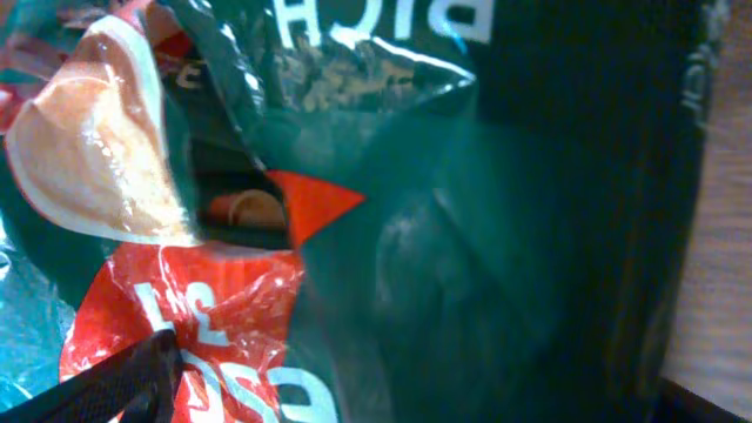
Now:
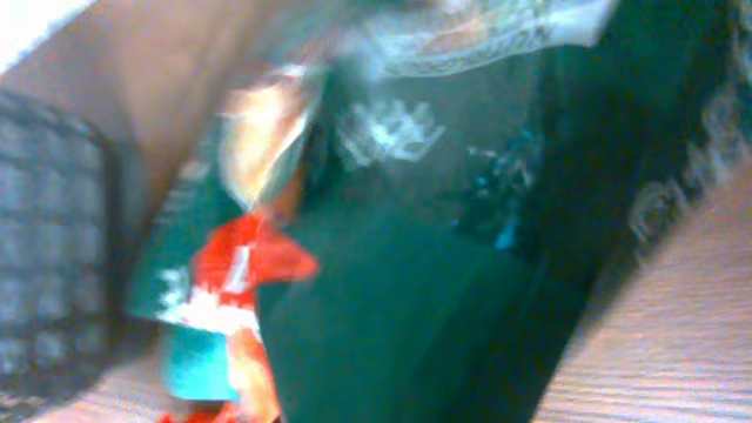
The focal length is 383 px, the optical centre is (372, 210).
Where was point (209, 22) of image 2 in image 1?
out of view
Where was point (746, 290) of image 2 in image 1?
out of view
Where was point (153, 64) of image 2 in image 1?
out of view
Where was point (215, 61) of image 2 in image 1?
out of view
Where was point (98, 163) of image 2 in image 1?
out of view
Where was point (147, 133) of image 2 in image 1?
out of view
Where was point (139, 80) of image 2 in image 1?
out of view
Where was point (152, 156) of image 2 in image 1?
out of view
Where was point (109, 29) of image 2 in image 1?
out of view
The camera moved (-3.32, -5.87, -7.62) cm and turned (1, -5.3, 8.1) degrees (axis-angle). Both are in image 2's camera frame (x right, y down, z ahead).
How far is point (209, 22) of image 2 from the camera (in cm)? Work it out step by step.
In image 1: out of view, so can't triangulate
Depth ≈ 33.0 cm
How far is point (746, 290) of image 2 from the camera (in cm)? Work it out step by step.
In image 1: out of view, so can't triangulate
Depth ≈ 15.4 cm
